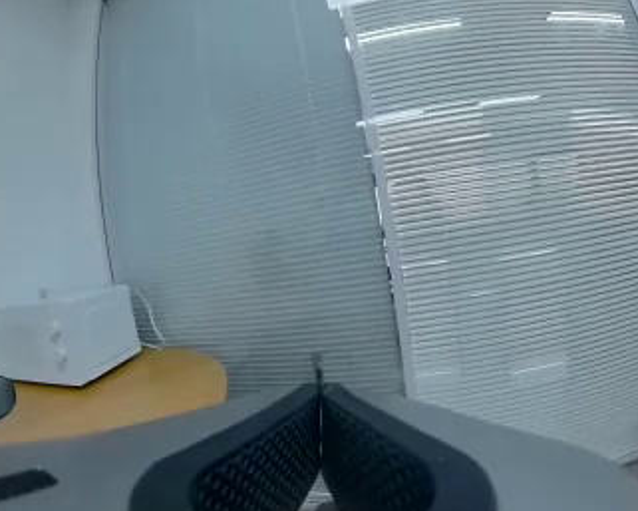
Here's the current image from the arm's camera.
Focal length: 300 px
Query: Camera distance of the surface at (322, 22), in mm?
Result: Along the camera's viewing axis, the surface at (322, 22) is 745mm out.
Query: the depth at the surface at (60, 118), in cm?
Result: The surface at (60, 118) lies at roughly 84.6cm from the camera.
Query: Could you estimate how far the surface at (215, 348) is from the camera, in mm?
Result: Relative to the camera, the surface at (215, 348) sits at a depth of 902mm.
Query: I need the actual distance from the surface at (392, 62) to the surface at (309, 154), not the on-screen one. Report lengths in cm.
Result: Going straight from the surface at (392, 62) to the surface at (309, 154) covers 34.4cm.
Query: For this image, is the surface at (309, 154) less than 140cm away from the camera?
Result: Yep.
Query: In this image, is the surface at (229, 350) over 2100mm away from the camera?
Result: Nope.
